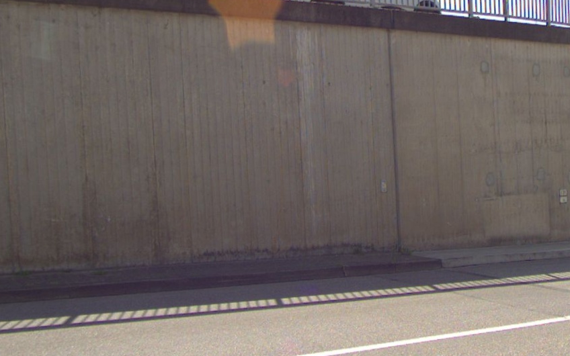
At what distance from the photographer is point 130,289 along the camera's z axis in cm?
829

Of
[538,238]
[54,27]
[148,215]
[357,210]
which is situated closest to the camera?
[54,27]

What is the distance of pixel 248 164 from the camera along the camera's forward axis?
10.5 metres

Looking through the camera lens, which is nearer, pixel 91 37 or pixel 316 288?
pixel 316 288

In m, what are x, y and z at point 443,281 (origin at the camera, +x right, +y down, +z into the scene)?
(2.15, 1.36, 8.96)

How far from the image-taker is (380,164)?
11.8 m

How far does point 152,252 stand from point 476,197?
6.71m

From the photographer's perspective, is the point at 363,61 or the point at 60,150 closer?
the point at 60,150

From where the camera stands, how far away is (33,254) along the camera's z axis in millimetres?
8881

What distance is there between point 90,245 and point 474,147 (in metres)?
7.64

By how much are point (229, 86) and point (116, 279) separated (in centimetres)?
348

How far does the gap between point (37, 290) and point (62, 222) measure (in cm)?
141

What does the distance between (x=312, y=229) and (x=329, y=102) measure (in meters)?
2.08

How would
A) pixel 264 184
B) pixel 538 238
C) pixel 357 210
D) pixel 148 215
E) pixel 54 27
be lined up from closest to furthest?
pixel 54 27
pixel 148 215
pixel 264 184
pixel 357 210
pixel 538 238

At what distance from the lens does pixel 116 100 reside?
9435 millimetres

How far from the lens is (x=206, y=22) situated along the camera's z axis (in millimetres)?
10148

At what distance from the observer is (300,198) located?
35.9 ft

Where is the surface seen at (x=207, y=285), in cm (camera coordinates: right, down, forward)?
(-100, 133, 854)

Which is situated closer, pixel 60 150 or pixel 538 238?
pixel 60 150

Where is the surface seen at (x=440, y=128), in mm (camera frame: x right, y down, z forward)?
(2962, -902, 12558)

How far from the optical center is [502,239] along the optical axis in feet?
43.8

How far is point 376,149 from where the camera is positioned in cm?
1174

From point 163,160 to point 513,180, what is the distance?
7.61 meters
